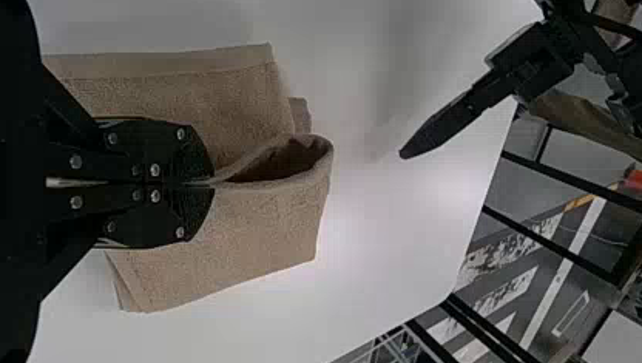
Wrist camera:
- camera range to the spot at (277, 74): 0.297 m
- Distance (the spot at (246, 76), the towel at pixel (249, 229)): 0.133 m
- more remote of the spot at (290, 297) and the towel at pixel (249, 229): the spot at (290, 297)
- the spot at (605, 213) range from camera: 4.562 m
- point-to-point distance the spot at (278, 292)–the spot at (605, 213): 5.773 m
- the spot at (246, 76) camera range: 0.283 m
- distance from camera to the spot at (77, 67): 0.226 m
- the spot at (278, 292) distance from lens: 0.431 m
